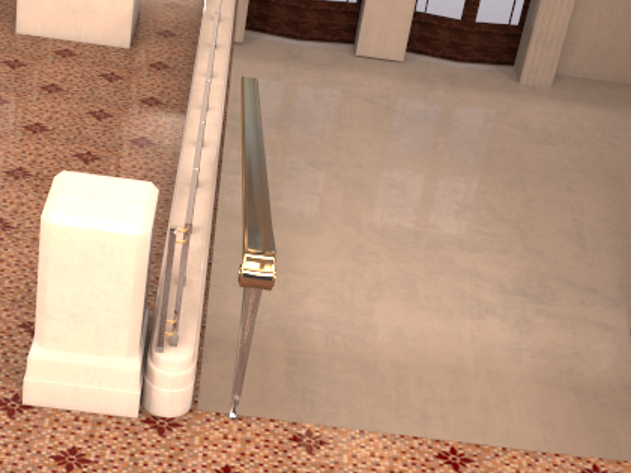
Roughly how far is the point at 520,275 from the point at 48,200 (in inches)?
334

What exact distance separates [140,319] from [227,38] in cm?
339

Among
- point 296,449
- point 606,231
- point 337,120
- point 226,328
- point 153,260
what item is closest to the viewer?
point 296,449

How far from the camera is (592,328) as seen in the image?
1204cm

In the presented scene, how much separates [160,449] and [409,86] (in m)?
12.0

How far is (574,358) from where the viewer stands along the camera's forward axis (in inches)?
455

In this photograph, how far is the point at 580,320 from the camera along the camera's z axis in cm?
1213

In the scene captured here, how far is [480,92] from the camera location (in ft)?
54.5

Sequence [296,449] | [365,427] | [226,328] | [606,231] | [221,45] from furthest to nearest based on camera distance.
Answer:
1. [606,231]
2. [226,328]
3. [365,427]
4. [221,45]
5. [296,449]

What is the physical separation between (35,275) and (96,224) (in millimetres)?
1243

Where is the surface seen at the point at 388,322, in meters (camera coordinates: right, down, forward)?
(0.63, 0.75, 11.58)

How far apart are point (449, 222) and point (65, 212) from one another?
9049 mm

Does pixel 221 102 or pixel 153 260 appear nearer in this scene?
pixel 153 260

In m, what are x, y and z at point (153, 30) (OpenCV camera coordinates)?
(-1.03, -1.31, 8.52)

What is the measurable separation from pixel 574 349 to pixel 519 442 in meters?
1.63

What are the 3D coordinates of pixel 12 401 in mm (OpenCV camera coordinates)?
(-1152, 628, 4962)

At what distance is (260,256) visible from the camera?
4647mm

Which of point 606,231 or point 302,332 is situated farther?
point 606,231

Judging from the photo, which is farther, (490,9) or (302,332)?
(490,9)

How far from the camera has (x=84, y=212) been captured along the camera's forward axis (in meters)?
4.67

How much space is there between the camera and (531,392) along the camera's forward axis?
1098 cm

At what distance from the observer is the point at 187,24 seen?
8.70m

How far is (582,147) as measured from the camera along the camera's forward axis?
1560 centimetres
